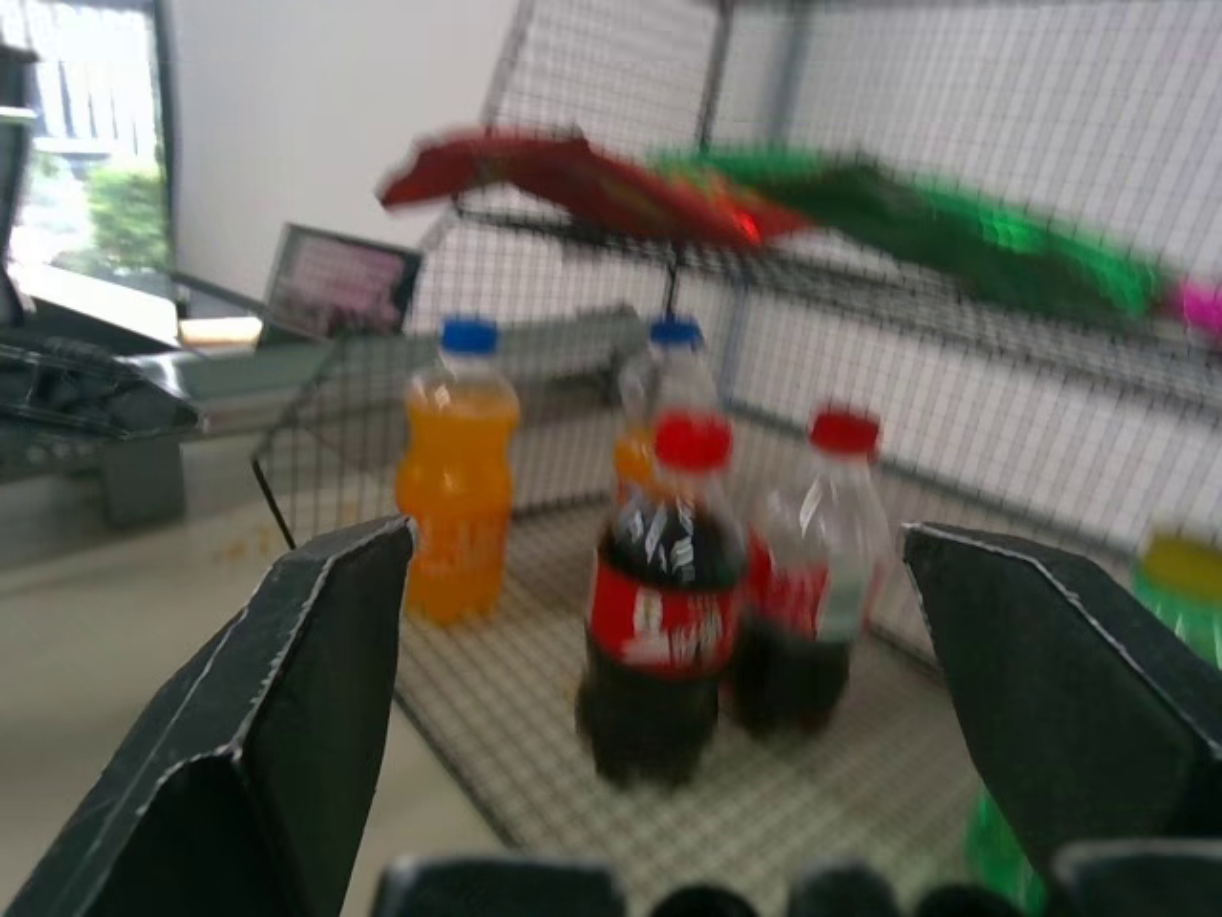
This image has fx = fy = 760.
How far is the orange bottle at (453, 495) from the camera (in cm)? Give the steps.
Actual size: about 15.6 cm
Opposite edges: (443, 624), (467, 319)
Size in the image = sqrt((467 - 443)^2 + (624 - 319)^2) = 306 px
Depth = focal length * actual size / size in the image = 760 * 15.6 / 306 = 38.7 cm
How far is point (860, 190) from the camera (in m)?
0.22
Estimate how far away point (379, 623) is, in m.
0.09
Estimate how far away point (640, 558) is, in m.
0.28
